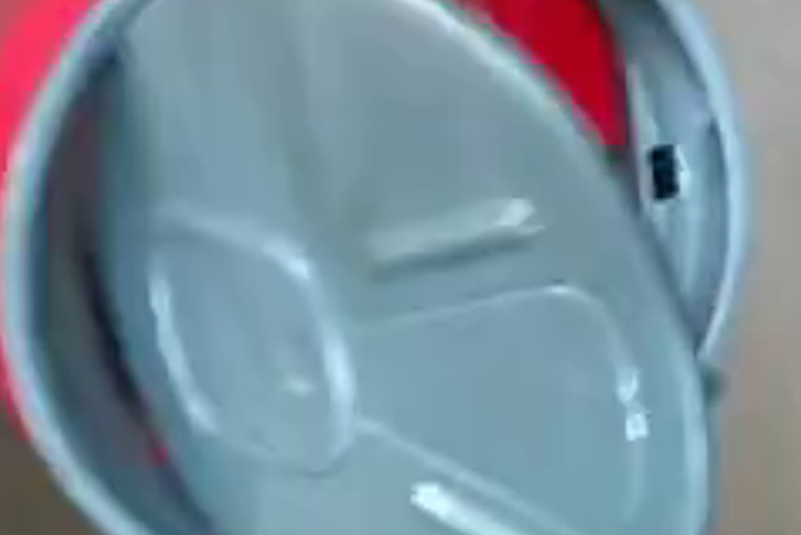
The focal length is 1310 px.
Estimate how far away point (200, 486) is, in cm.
27.9
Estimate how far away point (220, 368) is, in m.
0.28
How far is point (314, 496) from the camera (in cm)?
27.4
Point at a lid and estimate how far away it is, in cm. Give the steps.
Location: (408, 341)
Opposite edges: (157, 426), (644, 229)
Size in the image = √((644 − 157)² + (426 − 229)²) = 525 px
True size ≈ 11.0 cm
Depth = focal length × true size / size in the image = 1310 × 11.0 / 525 = 27.4 cm
